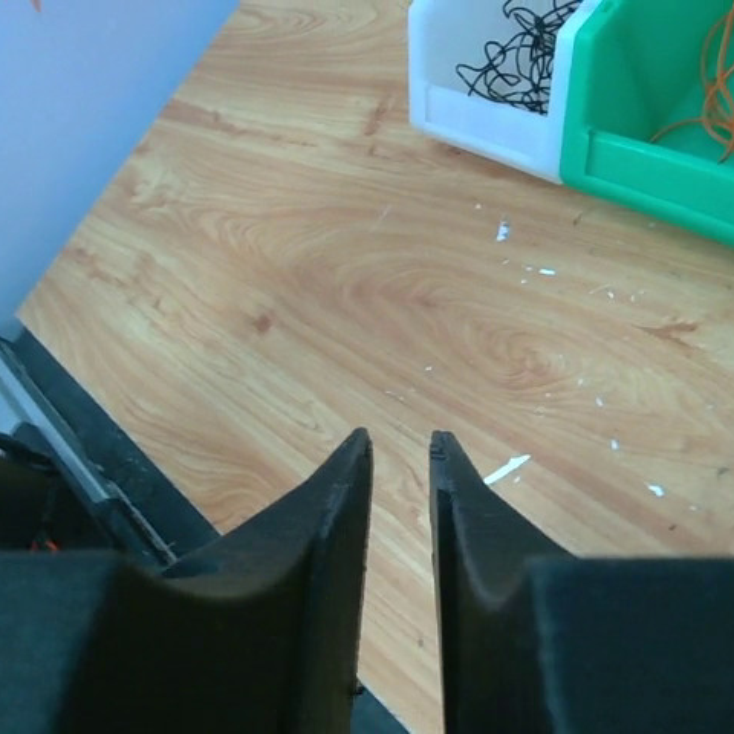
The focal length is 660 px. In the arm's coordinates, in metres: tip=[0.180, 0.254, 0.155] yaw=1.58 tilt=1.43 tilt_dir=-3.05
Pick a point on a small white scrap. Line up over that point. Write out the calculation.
Small white scrap: at (514, 465)
Spot straight below the gripper: (600, 578)
Error right in the picture ≈ -0.033 m
Error up in the picture ≈ 0.053 m
Picture right, in the arm's axes = (cos(yaw), sin(yaw)) = (cos(1.58), sin(1.58)) = (-0.009, 1.000)
Picture up, in the arm's axes = (-sin(yaw), cos(yaw)) = (-1.000, -0.009)
Move = error right · picture right + error up · picture up = -0.033 · (-0.009, 1.000) + 0.053 · (-1.000, -0.009) = (-0.053, -0.033) m
New position = tip + move = (0.180, 0.254) + (-0.053, -0.033) = (0.127, 0.221) m
Distance to move = √((-0.053)² + (-0.033)²) = 0.062 m
Lined up to begin with (within 0.02 m)? 0.062 ≥ 0.02, so no
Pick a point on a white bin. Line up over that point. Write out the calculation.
White bin: at (505, 133)
Spot straight below the gripper: (600, 578)
Error right in the picture ≈ -0.008 m
Error up in the picture ≈ 0.215 m
Picture right, in the arm's axes = (cos(yaw), sin(yaw)) = (cos(1.58), sin(1.58)) = (-0.009, 1.000)
Picture up, in the arm's axes = (-sin(yaw), cos(yaw)) = (-1.000, -0.009)
Move = error right · picture right + error up · picture up = -0.008 · (-0.009, 1.000) + 0.215 · (-1.000, -0.009) = (-0.215, -0.010) m
New position = tip + move = (0.180, 0.254) + (-0.215, -0.010) = (-0.035, 0.244) m
Distance to move = √((-0.215)² + (-0.010)²) = 0.215 m
Lined up to begin with (within 0.02 m)? 0.215 ≥ 0.02, so no
